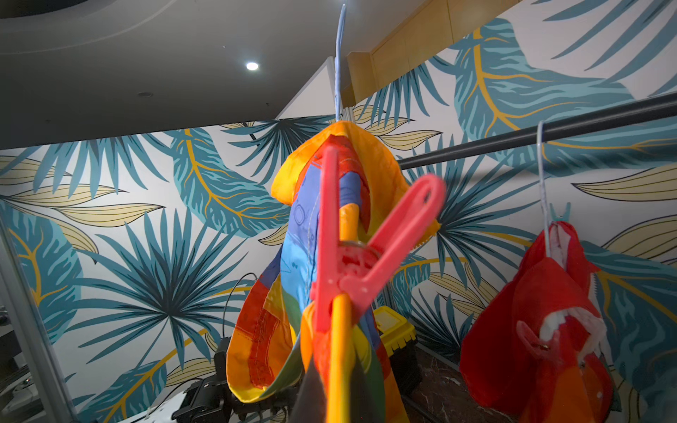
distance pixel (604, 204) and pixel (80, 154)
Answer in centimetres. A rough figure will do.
117 centimetres.
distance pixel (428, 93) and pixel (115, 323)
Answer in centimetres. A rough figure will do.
105 centimetres.
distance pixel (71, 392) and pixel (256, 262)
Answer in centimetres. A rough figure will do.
51 centimetres.
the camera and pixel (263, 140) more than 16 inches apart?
Yes.
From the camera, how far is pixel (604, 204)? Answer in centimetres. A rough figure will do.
46 centimetres.
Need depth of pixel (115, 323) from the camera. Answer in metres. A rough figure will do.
0.63 metres.
